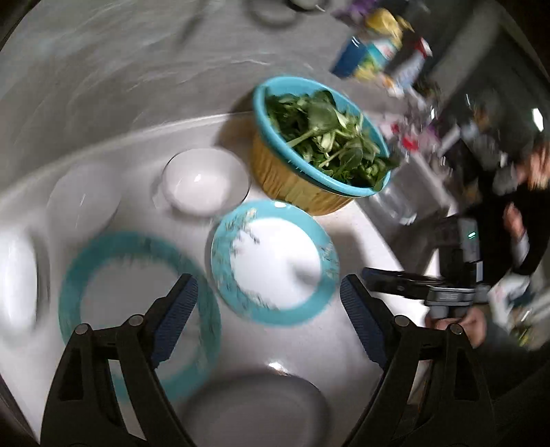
<question>I'd like to know the distance between the spot at pixel <231, 296> and the spot at pixel <166, 384>. (in millimetres) Tell me briefly.</question>
<answer>About 155 mm apart.</answer>
<question>What's the distance to the spot at pixel <244, 319> from the camera position? (in millimetres) Answer in a sentence.</question>
<answer>Its depth is about 265 mm.</answer>
<question>How far back from the lens is the spot at pixel <274, 207>? (in millimetres) Tell me briefly.</question>
<answer>Estimated at 366 mm.</answer>
<question>Which is closer to the camera if you compare the spot at pixel <166, 384> and the spot at pixel <300, 285>? Answer in a sentence.</question>
<answer>It's the spot at pixel <166, 384>.</answer>
<question>Between the spot at pixel <231, 296> and the spot at pixel <250, 210>, how much farther out is the latter? (in millimetres) Tell me briefly.</question>
<answer>Around 77 mm, I think.</answer>
<question>Tell me how far it is between the spot at pixel <300, 285> and the spot at pixel <244, 319>. (in millimetres) Answer in a sentence.</question>
<answer>It comes to 102 mm.</answer>
<question>Give an estimate of the distance between the spot at pixel <250, 210> and the spot at pixel <274, 207>. (in millimetres) Answer in a sentence.</question>
<answer>That's roughly 45 mm.</answer>
